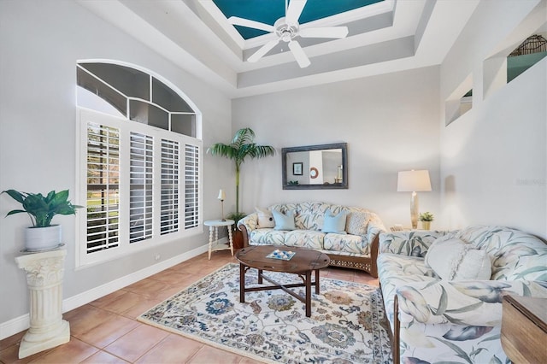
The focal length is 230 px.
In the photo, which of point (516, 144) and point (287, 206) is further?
point (287, 206)

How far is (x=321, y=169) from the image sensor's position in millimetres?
4359

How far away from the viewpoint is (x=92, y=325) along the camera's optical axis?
2117mm

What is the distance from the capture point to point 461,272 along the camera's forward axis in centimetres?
164

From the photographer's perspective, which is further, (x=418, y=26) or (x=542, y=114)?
(x=418, y=26)

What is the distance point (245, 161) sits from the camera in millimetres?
5012

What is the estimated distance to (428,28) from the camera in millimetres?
2822

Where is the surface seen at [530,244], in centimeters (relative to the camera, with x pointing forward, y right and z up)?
(151, 169, -41)

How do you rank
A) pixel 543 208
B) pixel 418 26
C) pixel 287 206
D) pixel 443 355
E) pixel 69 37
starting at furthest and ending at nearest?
pixel 287 206 → pixel 418 26 → pixel 69 37 → pixel 543 208 → pixel 443 355

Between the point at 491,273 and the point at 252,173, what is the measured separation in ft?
13.0

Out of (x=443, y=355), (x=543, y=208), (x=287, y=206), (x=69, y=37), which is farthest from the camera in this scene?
(x=287, y=206)

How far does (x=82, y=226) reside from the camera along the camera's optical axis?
247 cm

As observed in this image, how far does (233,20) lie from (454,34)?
276 cm

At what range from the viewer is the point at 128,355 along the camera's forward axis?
1741 millimetres

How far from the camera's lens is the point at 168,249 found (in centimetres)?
358

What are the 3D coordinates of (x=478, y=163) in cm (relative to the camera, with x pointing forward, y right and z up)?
(246, 219, 20)

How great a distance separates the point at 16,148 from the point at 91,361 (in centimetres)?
188

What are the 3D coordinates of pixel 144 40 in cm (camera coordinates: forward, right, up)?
(306, -172, 188)

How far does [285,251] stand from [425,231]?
156cm

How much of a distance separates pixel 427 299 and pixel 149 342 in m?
2.07

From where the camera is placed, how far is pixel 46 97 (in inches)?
86.6

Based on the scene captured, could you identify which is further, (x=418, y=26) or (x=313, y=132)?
(x=313, y=132)

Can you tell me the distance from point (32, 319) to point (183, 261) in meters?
2.01
